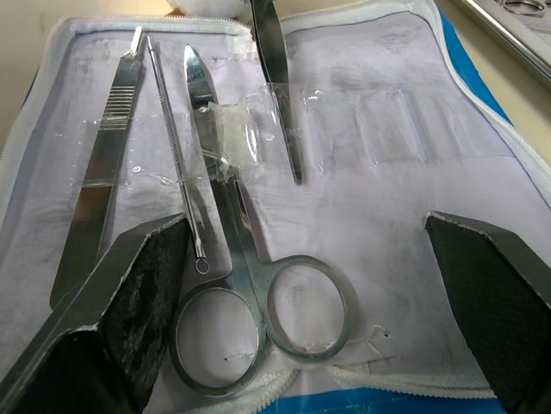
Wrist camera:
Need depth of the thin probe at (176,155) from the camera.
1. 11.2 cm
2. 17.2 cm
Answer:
1
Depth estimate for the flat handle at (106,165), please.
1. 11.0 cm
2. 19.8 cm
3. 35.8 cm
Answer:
1
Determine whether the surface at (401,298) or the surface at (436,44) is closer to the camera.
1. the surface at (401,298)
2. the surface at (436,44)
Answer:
1
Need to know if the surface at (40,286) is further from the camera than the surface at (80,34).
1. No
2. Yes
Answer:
1
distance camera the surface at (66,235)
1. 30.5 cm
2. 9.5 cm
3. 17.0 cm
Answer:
2
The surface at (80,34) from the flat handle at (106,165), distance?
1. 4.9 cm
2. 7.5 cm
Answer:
2
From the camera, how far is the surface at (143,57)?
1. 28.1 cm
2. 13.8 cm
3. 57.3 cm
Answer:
2
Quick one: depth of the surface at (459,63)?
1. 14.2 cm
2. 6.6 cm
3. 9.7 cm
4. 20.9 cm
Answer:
1
